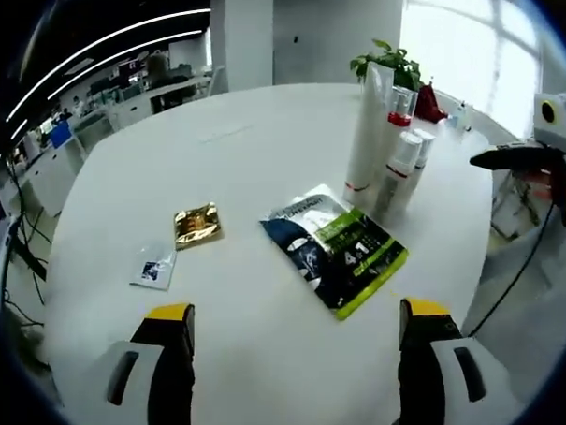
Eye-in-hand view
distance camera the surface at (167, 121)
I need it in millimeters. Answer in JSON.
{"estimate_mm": 602}
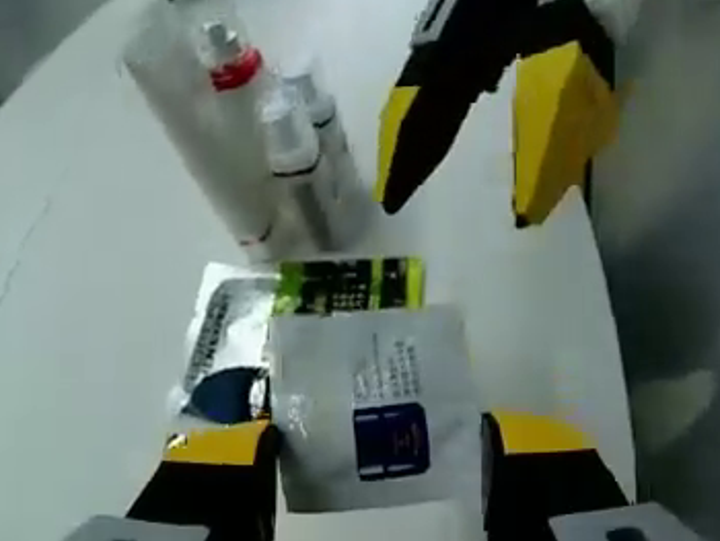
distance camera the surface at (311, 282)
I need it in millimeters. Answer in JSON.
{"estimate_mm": 294}
